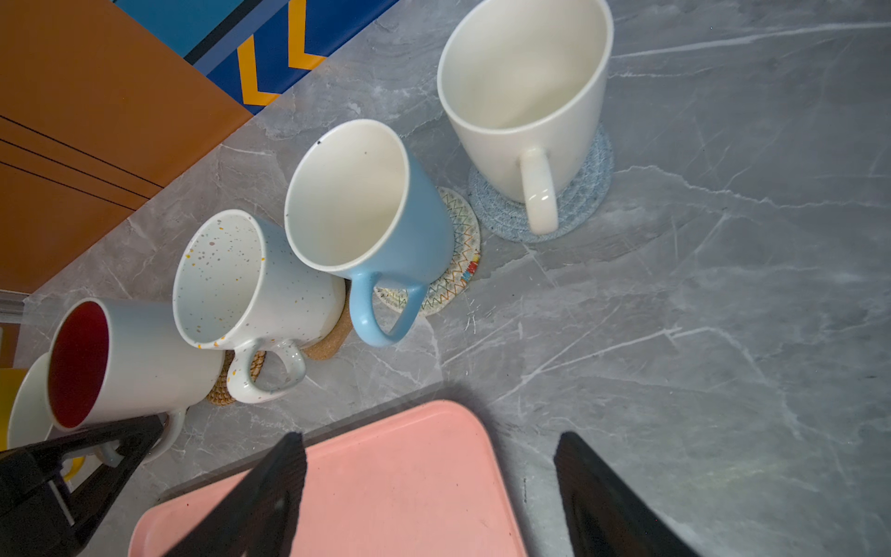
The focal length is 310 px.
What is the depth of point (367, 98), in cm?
34.4
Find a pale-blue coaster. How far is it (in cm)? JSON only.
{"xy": [499, 211], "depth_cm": 24.5}
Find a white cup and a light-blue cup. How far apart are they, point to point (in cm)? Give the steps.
White cup: at (252, 302), depth ≈ 19.1 cm
Light-blue cup: at (366, 217), depth ≈ 23.3 cm
Offset across the image ≈ 8.2 cm
Depth offset = 23.3 - 19.1 = 4.2 cm
Total distance = √(offset across the image² + depth offset²) = √(8.2² + 4.2²) = 9.2 cm
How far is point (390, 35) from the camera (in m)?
0.354
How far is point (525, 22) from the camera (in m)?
0.169
